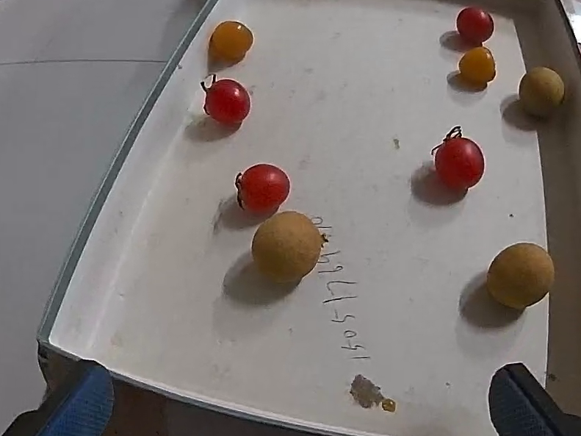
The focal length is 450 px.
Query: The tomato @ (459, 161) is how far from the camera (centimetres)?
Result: 18.3 cm
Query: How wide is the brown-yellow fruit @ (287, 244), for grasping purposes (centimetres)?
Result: 2.6 cm
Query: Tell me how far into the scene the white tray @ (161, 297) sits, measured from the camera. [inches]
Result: 7.2 in
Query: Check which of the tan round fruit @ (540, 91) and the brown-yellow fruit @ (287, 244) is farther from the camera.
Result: the tan round fruit
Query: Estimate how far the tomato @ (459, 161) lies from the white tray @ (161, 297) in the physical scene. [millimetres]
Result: 138 mm
